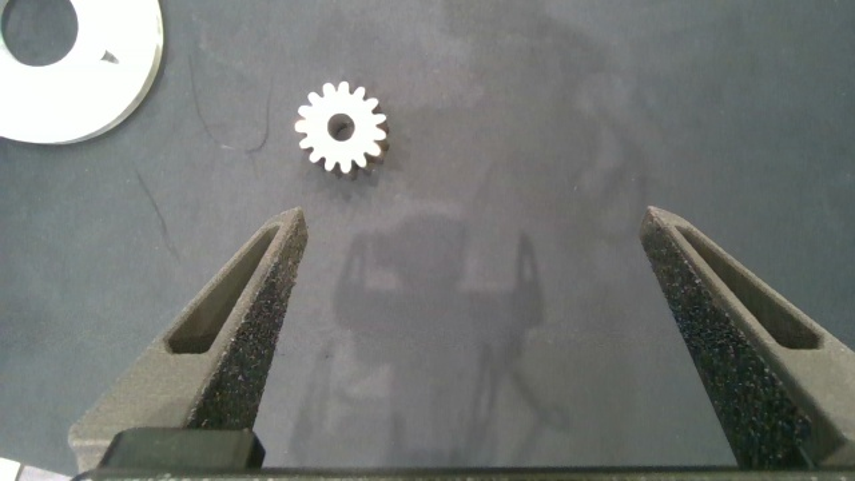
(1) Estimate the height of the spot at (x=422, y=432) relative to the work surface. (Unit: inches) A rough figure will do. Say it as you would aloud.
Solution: zero inches
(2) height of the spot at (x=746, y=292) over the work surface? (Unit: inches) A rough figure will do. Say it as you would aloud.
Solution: seven inches
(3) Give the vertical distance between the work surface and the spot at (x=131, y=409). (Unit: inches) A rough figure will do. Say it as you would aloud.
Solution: eight inches
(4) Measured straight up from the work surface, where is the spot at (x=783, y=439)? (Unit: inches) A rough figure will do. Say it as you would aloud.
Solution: eight inches
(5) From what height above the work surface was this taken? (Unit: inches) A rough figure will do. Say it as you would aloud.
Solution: eleven inches
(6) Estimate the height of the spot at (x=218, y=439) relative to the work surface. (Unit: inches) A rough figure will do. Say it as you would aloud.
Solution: eight inches
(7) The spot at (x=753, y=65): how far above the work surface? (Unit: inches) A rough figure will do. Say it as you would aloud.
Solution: zero inches
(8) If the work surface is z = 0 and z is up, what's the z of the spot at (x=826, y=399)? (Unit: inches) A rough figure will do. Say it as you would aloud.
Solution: eight inches
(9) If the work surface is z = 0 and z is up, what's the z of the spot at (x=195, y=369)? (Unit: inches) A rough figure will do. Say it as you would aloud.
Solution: eight inches
